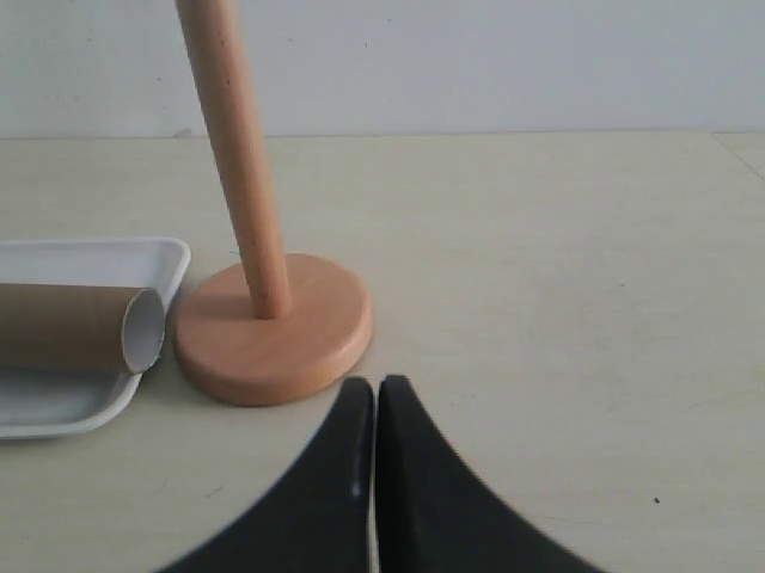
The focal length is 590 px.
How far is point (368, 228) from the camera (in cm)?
50.8
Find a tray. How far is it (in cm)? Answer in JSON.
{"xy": [51, 405], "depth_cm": 34.7}
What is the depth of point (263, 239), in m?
0.348
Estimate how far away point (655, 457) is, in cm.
31.2
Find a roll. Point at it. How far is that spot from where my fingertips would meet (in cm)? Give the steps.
Where the fingertips would meet: pixel (378, 417), depth ≈ 12.0 cm
Roll: pixel (56, 327), depth ≈ 32.9 cm
Forward = object depth - fingertip depth = 32.9 - 12.0 = 20.9 cm
Right of the fingertips ≈ -17.9 cm
Down from the fingertips ≈ 0.5 cm
Straight-line distance = √(forward² + right² + down²) = √(20.9² + (-17.9)² + 0.5²) = 27.5 cm
